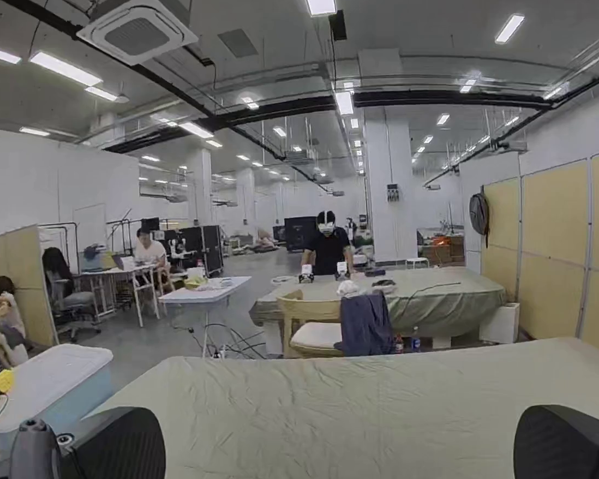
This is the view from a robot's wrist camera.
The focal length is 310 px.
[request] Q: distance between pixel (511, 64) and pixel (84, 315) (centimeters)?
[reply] About 1066.6 centimeters.
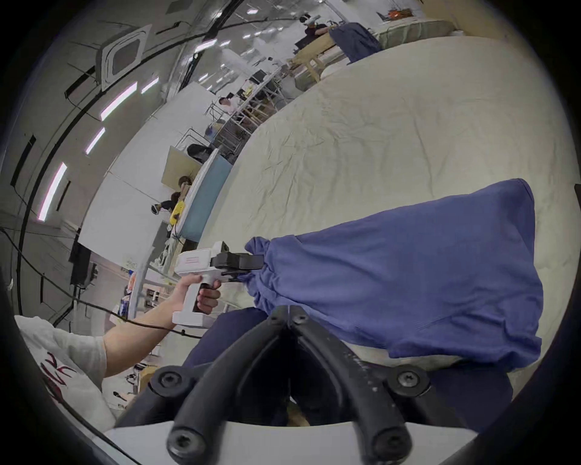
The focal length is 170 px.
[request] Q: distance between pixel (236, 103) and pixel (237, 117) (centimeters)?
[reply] About 45.3 centimeters.
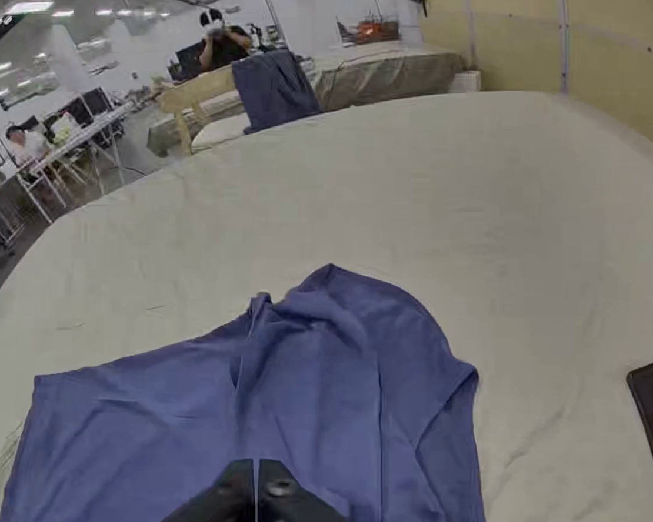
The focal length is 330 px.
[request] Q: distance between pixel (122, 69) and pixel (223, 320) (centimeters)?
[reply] About 892.7 centimeters.
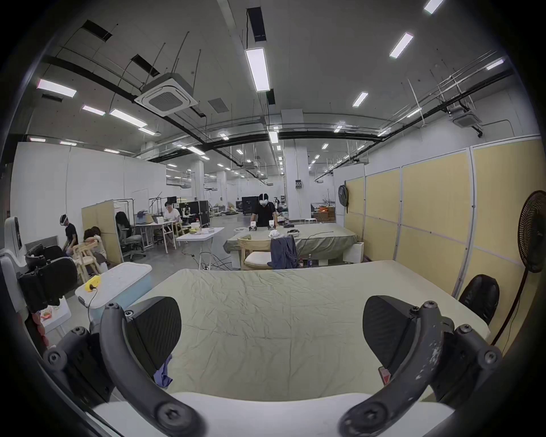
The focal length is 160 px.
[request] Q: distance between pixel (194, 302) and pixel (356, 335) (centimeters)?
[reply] About 90.6 centimeters.
